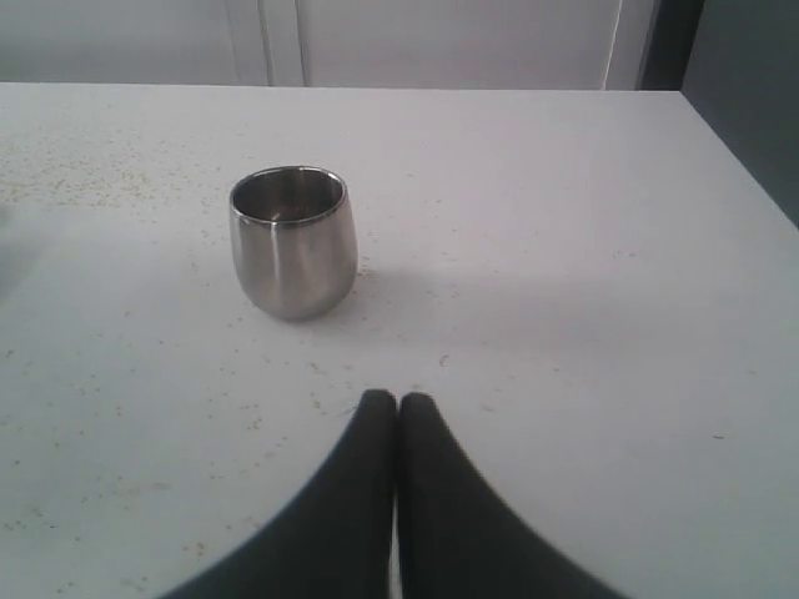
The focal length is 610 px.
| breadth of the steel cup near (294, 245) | 7.4 cm |
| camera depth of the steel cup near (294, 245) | 35.2 cm |
